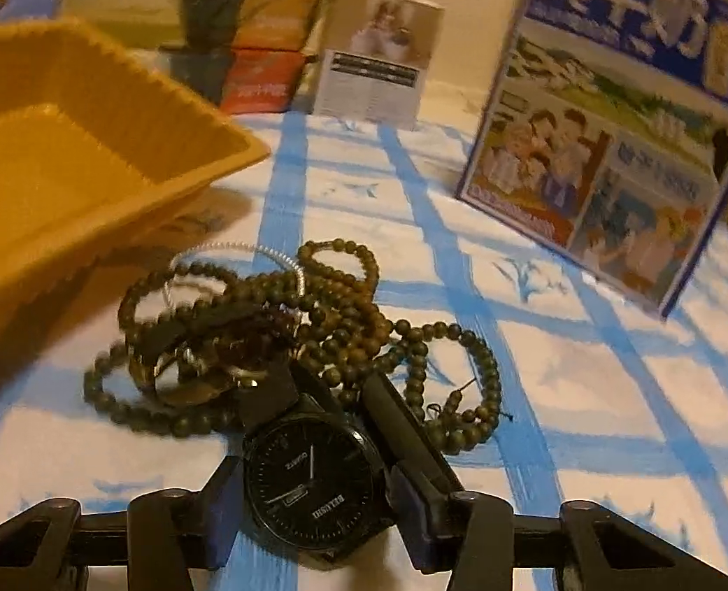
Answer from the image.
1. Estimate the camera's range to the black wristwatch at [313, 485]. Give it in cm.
roughly 12.9 centimetres
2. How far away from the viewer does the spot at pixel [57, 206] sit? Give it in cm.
roughly 28.1 centimetres
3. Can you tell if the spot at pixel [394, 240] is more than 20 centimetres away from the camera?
yes
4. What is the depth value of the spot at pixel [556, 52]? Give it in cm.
roughly 39.3 centimetres
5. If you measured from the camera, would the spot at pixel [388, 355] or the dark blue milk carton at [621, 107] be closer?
the spot at pixel [388, 355]
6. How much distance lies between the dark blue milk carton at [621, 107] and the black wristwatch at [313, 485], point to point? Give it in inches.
roughly 15.4 inches
